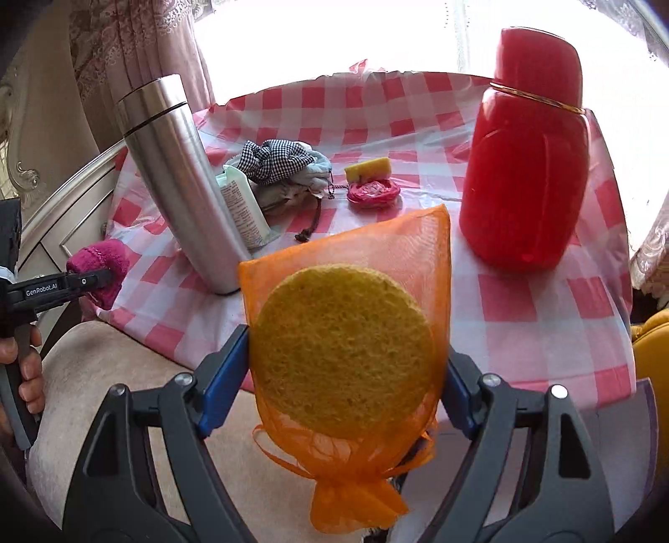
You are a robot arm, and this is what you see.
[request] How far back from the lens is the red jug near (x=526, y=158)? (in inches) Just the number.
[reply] 5.7
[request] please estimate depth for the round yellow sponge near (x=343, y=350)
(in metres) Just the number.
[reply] 0.086
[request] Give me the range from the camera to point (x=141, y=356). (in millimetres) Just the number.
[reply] 208
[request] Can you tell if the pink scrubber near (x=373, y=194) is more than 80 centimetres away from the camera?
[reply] no
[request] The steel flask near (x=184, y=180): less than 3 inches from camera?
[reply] no
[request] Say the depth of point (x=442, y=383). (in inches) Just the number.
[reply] 3.4
